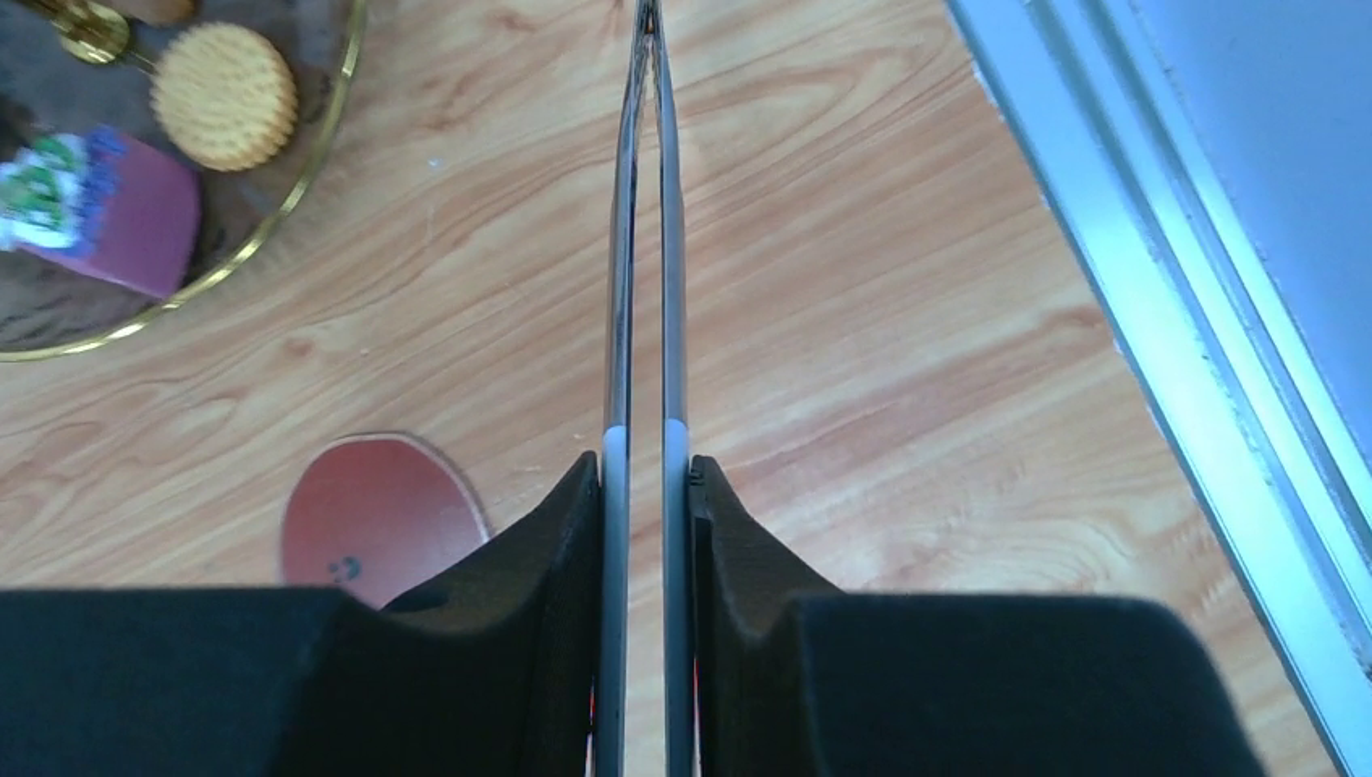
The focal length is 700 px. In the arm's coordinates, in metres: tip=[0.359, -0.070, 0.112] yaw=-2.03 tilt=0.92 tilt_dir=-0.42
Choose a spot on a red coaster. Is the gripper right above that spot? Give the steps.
Red coaster: pixel (384, 525)
Going straight down, the gripper lands at: (677, 454)
Offset right in the picture ≈ -0.105 m
Offset up in the picture ≈ -0.026 m
Picture right, in the arm's axes = (cos(yaw), sin(yaw)) = (cos(-2.03), sin(-2.03)) = (-0.443, -0.896)
Picture up, in the arm's axes = (-sin(yaw), cos(yaw)) = (0.896, -0.443)
Move = offset right × picture right + offset up × picture up = -0.105 × (-0.443, -0.896) + (-0.026) × (0.896, -0.443) = (0.023, 0.106) m
Target = tip + move = (0.359, -0.070) + (0.023, 0.106) = (0.382, 0.036) m
Distance to move = √(0.023² + 0.106²) = 0.108 m
Lined up (within 0.02 m)? 0.108 ≥ 0.02, so no
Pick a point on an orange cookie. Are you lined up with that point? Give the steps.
Orange cookie: pixel (220, 81)
Going straight down, the gripper lands at: (677, 454)
Offset right in the picture ≈ -0.156 m
Offset up in the picture ≈ 0.127 m
Picture right, in the arm's axes = (cos(yaw), sin(yaw)) = (cos(-2.03), sin(-2.03)) = (-0.443, -0.896)
Picture up, in the arm's axes = (-sin(yaw), cos(yaw)) = (0.896, -0.443)
Move = offset right × picture right + offset up × picture up = -0.156 × (-0.443, -0.896) + 0.127 × (0.896, -0.443) = (0.183, 0.084) m
Target = tip + move = (0.359, -0.070) + (0.183, 0.084) = (0.542, 0.014) m
Distance to move = √(0.183² + 0.084²) = 0.201 m
Lined up (within 0.02 m)? 0.201 ≥ 0.02, so no
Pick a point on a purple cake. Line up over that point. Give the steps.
Purple cake: pixel (97, 193)
Going straight down, the gripper lands at: (677, 454)
Offset right in the picture ≈ -0.176 m
Offset up in the picture ≈ 0.081 m
Picture right, in the arm's axes = (cos(yaw), sin(yaw)) = (cos(-2.03), sin(-2.03)) = (-0.443, -0.896)
Picture up, in the arm's axes = (-sin(yaw), cos(yaw)) = (0.896, -0.443)
Move = offset right × picture right + offset up × picture up = -0.176 × (-0.443, -0.896) + 0.081 × (0.896, -0.443) = (0.151, 0.122) m
Target = tip + move = (0.359, -0.070) + (0.151, 0.122) = (0.510, 0.052) m
Distance to move = √(0.151² + 0.122²) = 0.194 m
Lined up before the move (within 0.02 m)? 0.194 ≥ 0.02, so no
